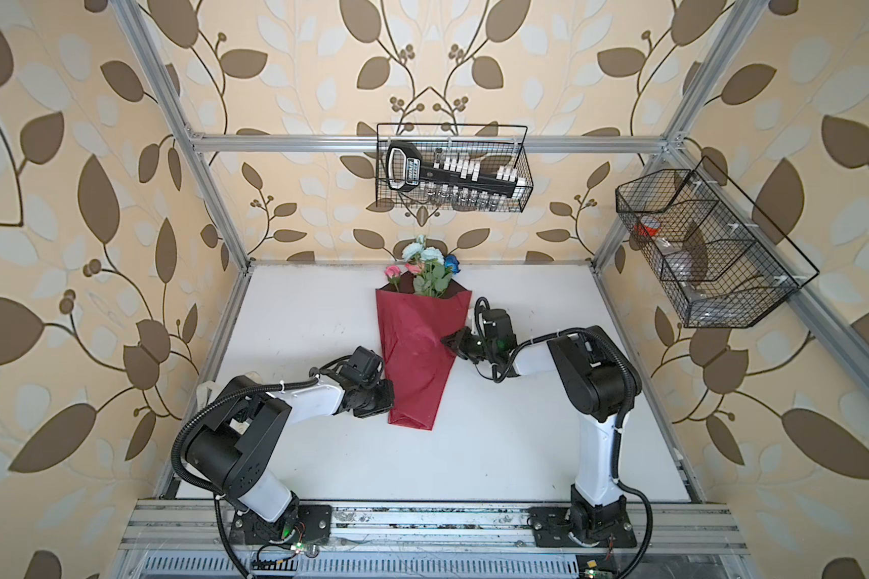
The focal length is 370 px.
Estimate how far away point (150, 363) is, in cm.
83.7
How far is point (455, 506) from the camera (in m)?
0.78
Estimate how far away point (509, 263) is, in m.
1.24
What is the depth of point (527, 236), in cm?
118.5
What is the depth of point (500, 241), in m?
1.20
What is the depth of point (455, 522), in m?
0.77
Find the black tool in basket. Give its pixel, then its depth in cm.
(406, 169), 87.7 cm
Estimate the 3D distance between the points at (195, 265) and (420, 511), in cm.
82.2
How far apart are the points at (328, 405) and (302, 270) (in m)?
0.68
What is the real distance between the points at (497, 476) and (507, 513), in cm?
7.5
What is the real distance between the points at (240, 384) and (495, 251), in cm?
95.0
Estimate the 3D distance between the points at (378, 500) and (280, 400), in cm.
43.4
